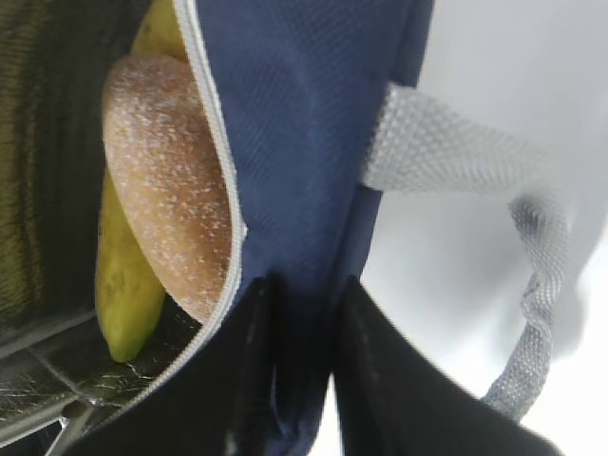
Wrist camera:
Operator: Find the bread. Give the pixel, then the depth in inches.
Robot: (172, 180), 6.0 in
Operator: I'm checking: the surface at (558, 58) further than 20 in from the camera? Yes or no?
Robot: no
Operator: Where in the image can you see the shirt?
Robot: not in view
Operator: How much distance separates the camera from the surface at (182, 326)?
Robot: about 9.5 in
